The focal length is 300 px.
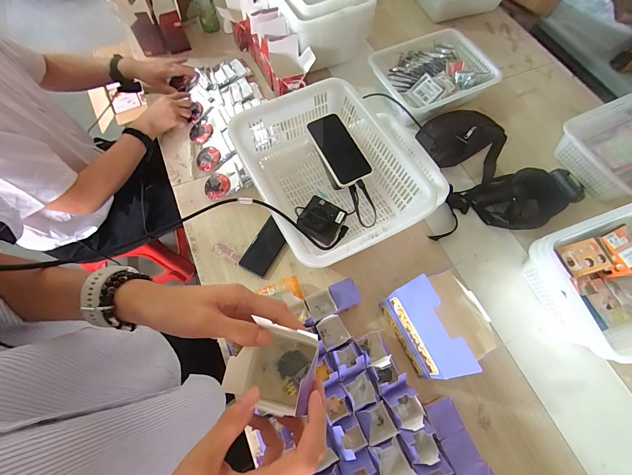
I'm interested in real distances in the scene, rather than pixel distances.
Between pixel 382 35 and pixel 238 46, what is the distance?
21.95 inches

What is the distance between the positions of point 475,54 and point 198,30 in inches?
38.66

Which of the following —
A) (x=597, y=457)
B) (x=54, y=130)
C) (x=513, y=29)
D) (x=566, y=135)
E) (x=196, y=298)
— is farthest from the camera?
(x=513, y=29)

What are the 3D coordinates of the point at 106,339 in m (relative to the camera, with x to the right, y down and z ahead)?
(-0.254, 0.124, 0.364)

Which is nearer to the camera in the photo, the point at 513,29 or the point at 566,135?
the point at 566,135

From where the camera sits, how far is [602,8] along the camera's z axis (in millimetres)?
1475

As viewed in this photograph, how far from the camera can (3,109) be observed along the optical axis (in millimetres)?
618

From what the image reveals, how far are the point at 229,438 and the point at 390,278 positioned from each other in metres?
0.599

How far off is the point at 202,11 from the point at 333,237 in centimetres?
101.6

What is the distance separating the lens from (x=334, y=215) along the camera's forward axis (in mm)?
578

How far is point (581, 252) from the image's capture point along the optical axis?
2.101 feet

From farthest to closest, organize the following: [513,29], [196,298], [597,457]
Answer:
[513,29]
[597,457]
[196,298]

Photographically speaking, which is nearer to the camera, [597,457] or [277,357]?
[277,357]

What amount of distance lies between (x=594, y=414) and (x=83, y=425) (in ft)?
3.031

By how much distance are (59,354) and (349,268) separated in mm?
590

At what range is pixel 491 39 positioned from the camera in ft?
3.937

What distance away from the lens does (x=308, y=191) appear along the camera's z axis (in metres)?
0.645

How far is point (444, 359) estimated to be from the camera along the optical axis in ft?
1.787

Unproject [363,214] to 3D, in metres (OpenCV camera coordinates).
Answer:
(0.099, -0.047, 0.621)

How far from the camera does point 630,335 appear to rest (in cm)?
61.5

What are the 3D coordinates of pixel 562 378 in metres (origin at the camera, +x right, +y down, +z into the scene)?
(0.560, 0.321, 0.681)

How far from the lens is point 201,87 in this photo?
954 millimetres

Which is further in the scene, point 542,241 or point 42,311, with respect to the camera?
point 542,241
